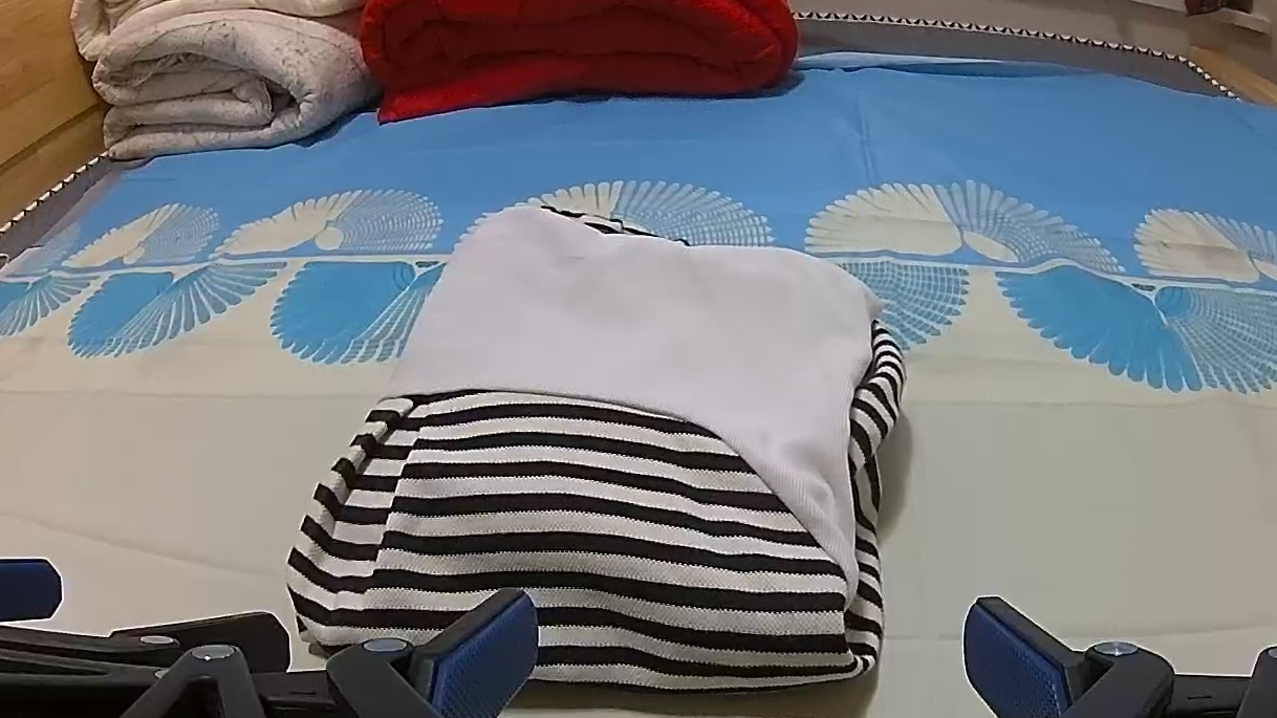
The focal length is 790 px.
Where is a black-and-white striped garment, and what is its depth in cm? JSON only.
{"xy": [663, 566], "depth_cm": 29.1}
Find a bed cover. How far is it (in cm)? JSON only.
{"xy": [1210, 410], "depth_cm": 46.2}
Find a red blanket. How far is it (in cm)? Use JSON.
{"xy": [622, 3], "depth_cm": 87.9}
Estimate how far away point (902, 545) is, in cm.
38.7
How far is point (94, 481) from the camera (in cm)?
42.6
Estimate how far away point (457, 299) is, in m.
0.395
